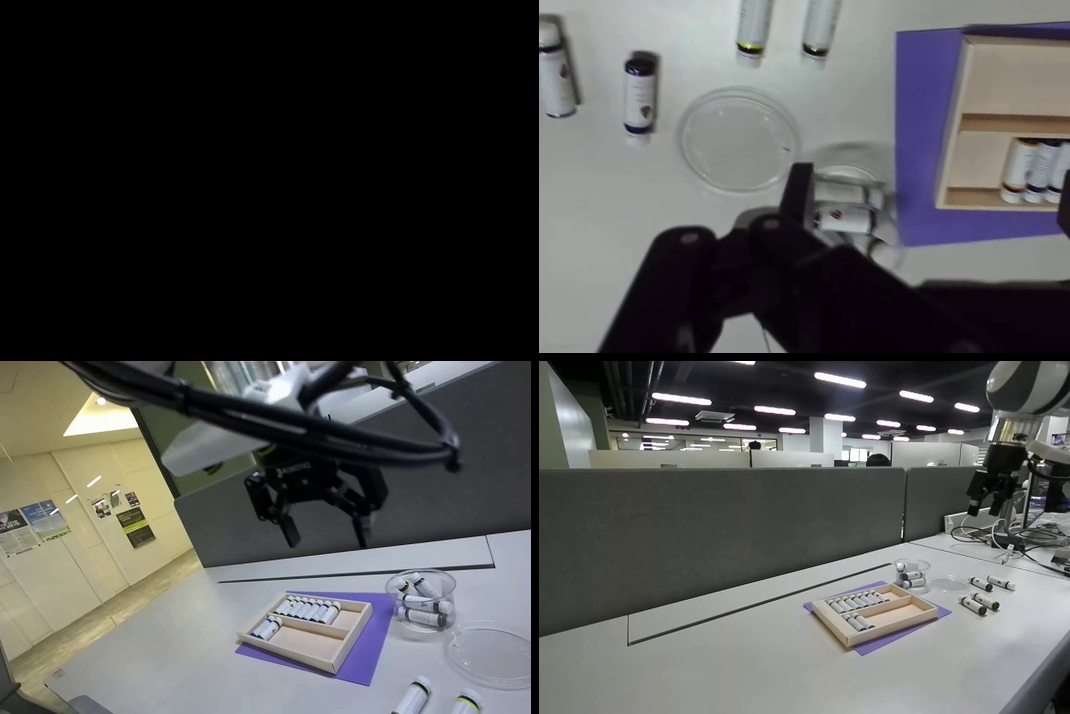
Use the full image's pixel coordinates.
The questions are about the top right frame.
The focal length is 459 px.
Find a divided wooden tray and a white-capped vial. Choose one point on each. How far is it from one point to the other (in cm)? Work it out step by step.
Divided wooden tray: pixel (1056, 82), depth ~ 44.7 cm
White-capped vial: pixel (555, 76), depth ~ 37.7 cm
Gap across the image ~ 44.3 cm
Depth gap = 44.7 - 37.7 = 7.0 cm
Straight-line distance = sqrt(gap across the image**2 + depth gap**2) = sqrt(44.3**2 + 7.0**2) = 44.8 cm
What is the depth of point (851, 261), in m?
0.093
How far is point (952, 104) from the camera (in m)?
0.439
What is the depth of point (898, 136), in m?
0.467
